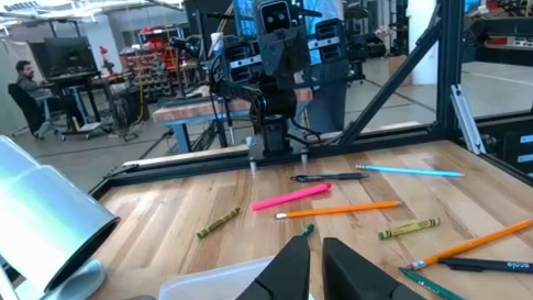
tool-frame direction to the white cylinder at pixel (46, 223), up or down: Down.
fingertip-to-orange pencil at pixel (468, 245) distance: 347 mm.
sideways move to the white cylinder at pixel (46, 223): 252 mm left.
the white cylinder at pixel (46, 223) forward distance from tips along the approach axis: 225 mm.
